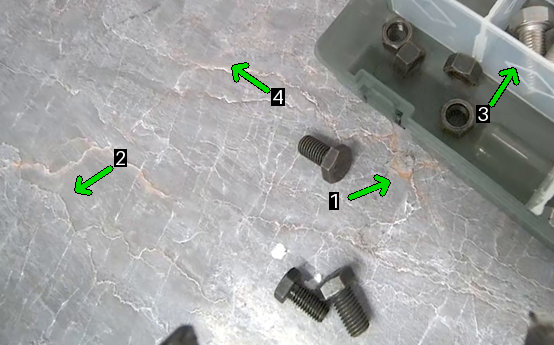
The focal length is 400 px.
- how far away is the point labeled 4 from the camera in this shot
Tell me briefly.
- The camera sees the point labeled 4 at a depth of 31.2 centimetres.
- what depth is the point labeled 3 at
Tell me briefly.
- The camera is separated from the point labeled 3 by 20.5 centimetres.
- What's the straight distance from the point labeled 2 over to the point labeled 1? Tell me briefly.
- Going straight from the point labeled 2 to the point labeled 1 covers 23.5 centimetres.
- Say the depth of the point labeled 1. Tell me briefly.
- Along the camera's viewing axis, the point labeled 1 is 25.3 centimetres out.
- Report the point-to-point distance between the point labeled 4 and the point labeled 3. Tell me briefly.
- The distance from the point labeled 4 to the point labeled 3 is 19.8 centimetres.
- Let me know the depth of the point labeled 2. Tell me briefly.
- From the lens, the point labeled 2 is about 34.1 centimetres away.
